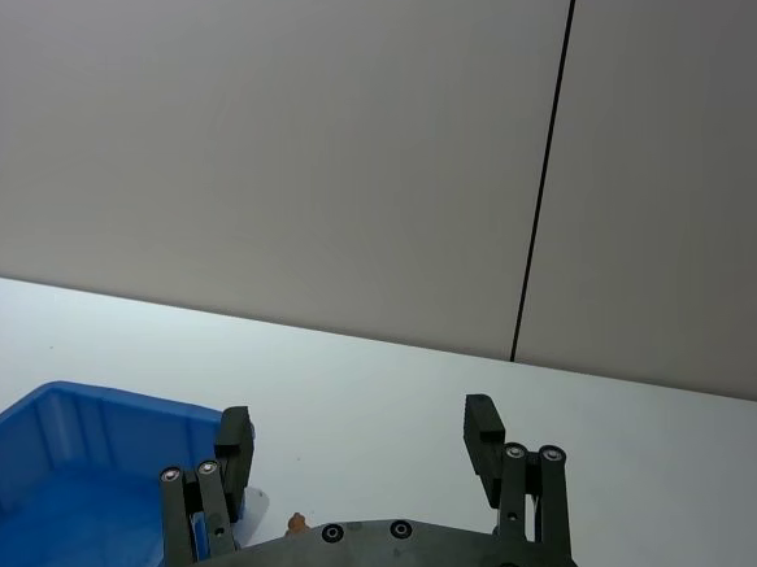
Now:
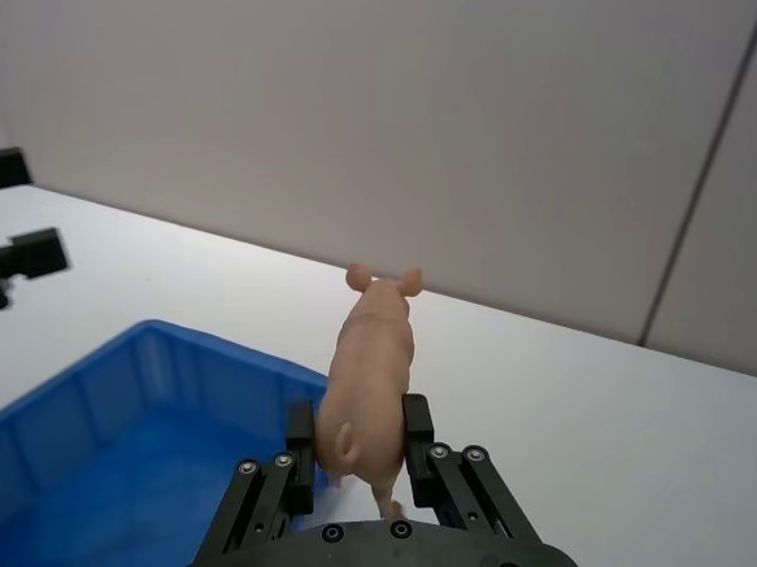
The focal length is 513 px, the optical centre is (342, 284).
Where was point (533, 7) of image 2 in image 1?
[387, 83]
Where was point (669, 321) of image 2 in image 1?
[530, 337]
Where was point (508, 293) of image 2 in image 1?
[397, 328]
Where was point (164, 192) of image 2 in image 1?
[60, 260]
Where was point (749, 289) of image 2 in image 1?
[585, 304]
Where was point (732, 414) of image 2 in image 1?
[584, 409]
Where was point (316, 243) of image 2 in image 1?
[217, 297]
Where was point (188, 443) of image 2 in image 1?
[100, 499]
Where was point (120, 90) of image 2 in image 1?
[8, 162]
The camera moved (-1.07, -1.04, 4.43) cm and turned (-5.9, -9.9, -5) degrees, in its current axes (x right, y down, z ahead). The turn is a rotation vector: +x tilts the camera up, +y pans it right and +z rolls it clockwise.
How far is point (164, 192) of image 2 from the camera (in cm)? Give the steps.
In image 1: (60, 260)
Lens distortion: small
Without the rotation = (60, 260) rotated by (5.9, 9.9, 5) degrees = (169, 191)
Shift in x = 169 - 164 = 5 px, too small to triangulate
Estimated depth ~ 70.4 cm
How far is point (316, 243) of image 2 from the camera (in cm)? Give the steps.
In image 1: (217, 297)
Lens distortion: small
Without the rotation = (217, 297) rotated by (5.9, 9.9, 5) degrees = (309, 237)
Shift in x = 309 - 316 = -7 px, too small to triangulate
Estimated depth ~ 62.7 cm
